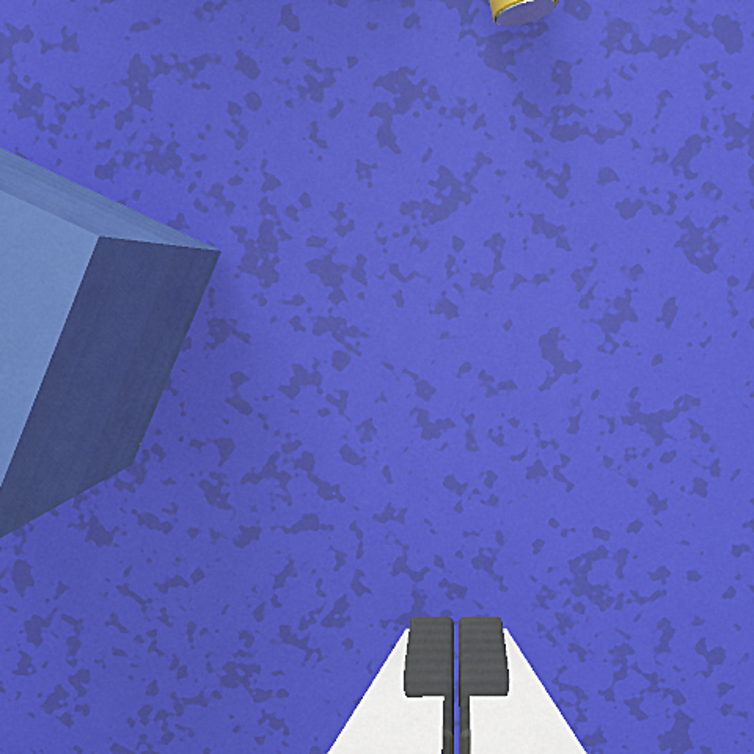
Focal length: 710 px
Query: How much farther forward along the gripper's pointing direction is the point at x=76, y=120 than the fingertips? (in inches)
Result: 0.5 inches
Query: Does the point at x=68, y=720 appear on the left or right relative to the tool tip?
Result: Left
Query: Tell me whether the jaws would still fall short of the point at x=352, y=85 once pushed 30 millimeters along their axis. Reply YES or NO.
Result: NO
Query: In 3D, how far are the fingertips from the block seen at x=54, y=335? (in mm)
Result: 78 millimeters
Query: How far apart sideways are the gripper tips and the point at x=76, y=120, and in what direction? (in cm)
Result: Left: 6.4 centimeters
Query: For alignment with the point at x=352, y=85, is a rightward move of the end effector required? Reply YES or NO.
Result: NO
